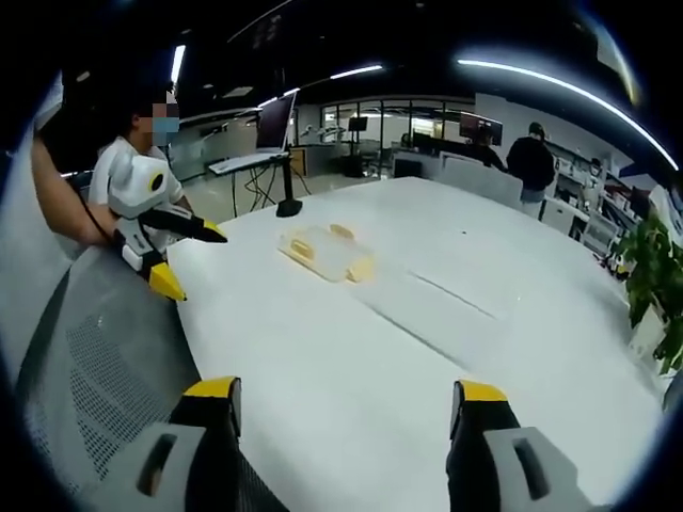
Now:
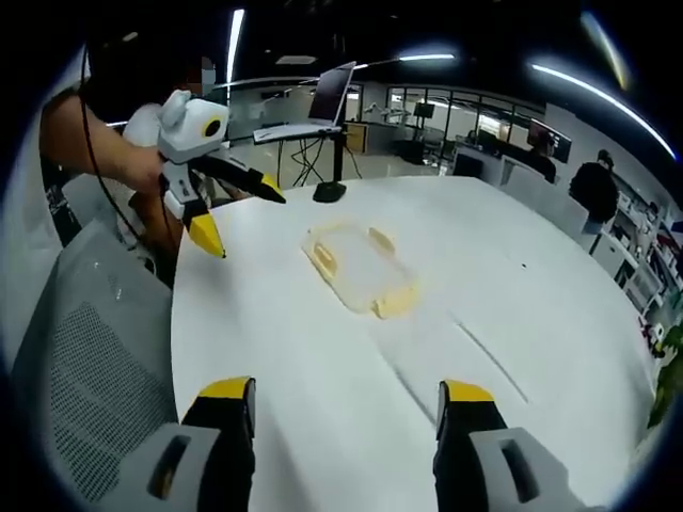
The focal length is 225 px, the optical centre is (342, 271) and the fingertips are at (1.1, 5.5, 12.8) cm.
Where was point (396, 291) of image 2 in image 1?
[362, 264]
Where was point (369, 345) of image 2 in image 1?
[350, 300]
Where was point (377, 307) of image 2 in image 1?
[351, 275]
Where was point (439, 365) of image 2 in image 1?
[410, 304]
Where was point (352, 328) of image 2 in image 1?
[333, 292]
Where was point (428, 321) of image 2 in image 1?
[393, 278]
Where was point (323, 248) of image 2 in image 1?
[300, 242]
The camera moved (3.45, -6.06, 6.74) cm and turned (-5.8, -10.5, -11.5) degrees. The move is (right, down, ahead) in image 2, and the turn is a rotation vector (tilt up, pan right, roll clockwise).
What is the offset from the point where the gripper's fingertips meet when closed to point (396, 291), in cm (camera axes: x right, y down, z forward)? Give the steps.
In image 1: (362, 264)
Lens distortion: small
Corrected for the turn = (362, 264) rotated by (5.8, 10.5, 11.5) degrees = (408, 249)
Parallax in y = 249 - 291 = -42 px
Pixels from centre = 249 - 271 = -22 px
Depth = (focal length · move down - pixels from centre · move ahead) / parallax = (225 · (-6.06) - (-22) · 6.74) / (-42) = (-1363.5 - (-148.28)) / (-42) = -1215.22 / (-42) = 28.9 cm
Right of the camera ≈ 7.2 cm
Down from the camera ≈ 2.6 cm
From the fingertips = (right, down, depth) - fingertips = (7.2, 2.6, 28.9) - (1.1, 5.5, 12.8) = (6.1, -2.9, 16.1) cm
Would the fingertips close on that exact spot? no
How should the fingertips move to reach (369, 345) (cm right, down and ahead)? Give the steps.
In image 1: (350, 300)
Lens distortion: small
Corrected for the turn = (350, 300) rotated by (5.8, 10.5, 11.5) degrees = (388, 283)
Parallax in y = 283 - 345 = -62 px
Pixels from centre = 283 - 271 = 12 px
Depth = (focal length · move down - pixels from centre · move ahead) / parallax = (225 · (-6.06) - 12 · 6.74) / (-62) = (-1363.5 - 80.88) / (-62) = -1444.38 / (-62) = 23.3 cm
Right of the camera ≈ 3.0 cm
Down from the camera ≈ 7.9 cm
From the fingertips = (right, down, depth) - fingertips = (3.0, 7.9, 23.3) - (1.1, 5.5, 12.8) = (1.9, 2.4, 10.5) cm
Would the fingertips close on that exact spot? no
